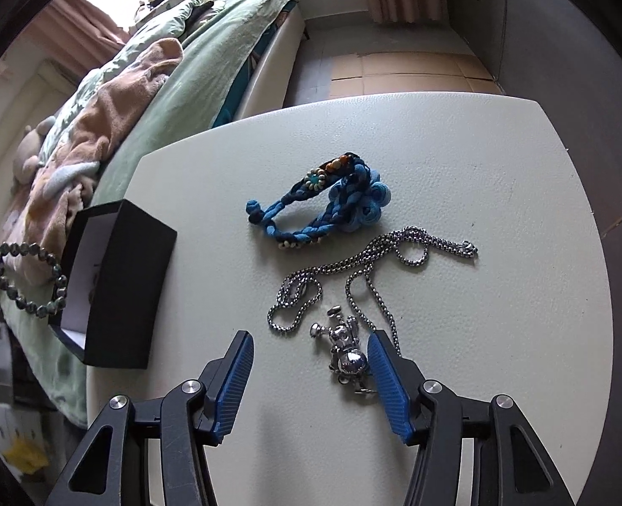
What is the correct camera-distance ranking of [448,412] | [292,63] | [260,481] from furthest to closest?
[292,63]
[260,481]
[448,412]

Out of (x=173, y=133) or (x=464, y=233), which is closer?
(x=464, y=233)

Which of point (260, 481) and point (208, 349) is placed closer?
point (260, 481)

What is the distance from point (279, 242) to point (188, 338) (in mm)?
89

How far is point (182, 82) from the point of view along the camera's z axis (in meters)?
0.348

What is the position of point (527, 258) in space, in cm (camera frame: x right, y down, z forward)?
(11.8, 0.0, 10.6)

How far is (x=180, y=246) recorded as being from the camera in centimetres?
18.4

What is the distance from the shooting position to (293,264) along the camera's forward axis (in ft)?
0.489

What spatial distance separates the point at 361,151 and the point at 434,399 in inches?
5.90

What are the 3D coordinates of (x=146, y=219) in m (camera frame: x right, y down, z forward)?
(-0.117, -0.025, 0.158)

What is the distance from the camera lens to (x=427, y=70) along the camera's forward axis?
76.7cm

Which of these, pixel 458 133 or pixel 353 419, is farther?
pixel 458 133

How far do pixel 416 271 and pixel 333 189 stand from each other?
0.219ft

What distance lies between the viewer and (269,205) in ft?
0.556

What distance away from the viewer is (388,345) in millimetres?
98

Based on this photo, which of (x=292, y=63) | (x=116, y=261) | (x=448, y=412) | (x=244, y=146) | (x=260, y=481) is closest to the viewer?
(x=448, y=412)

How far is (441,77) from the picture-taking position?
736mm

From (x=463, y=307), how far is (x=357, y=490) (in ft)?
0.360

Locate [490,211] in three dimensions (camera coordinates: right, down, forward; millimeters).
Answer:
(102, -26, 122)

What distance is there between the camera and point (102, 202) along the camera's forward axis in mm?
267

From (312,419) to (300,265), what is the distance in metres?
0.085

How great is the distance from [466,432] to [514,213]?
0.399 feet

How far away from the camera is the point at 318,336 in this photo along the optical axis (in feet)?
0.426
